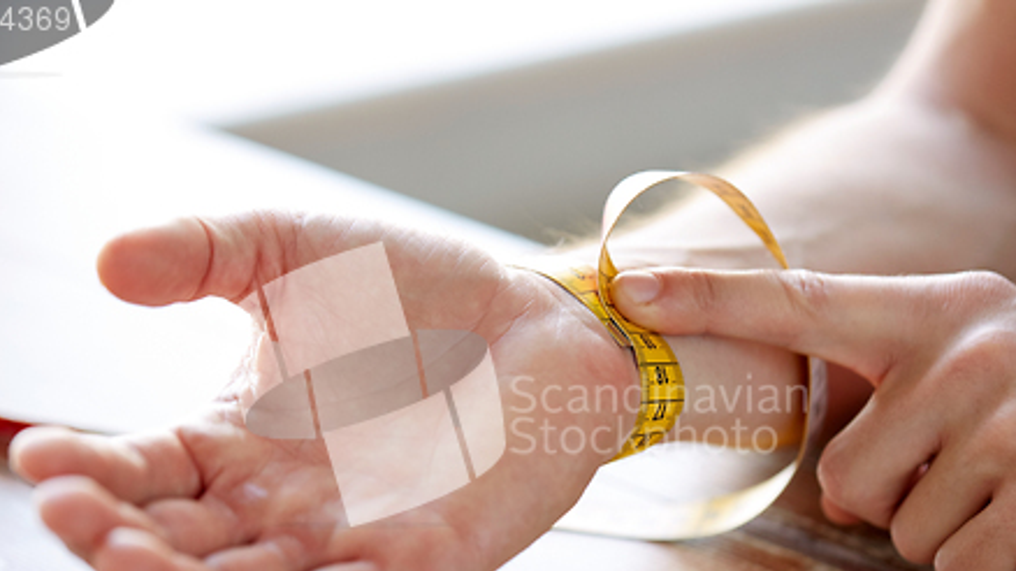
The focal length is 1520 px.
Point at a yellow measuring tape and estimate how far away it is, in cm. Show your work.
Position in the image: (671, 400)
Edges: (657, 172), (676, 539)
Size in pixels = sqrt((676 - 657)^2 + (539 - 172)^2) = 367 px
Real size ≈ 11.0 cm
Distance from the camera = focal length * real size / size in pixels = 1520 * 11.0 / 367 = 45.6 cm
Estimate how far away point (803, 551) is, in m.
0.45
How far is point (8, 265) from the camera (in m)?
0.56
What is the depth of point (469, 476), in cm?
36.6
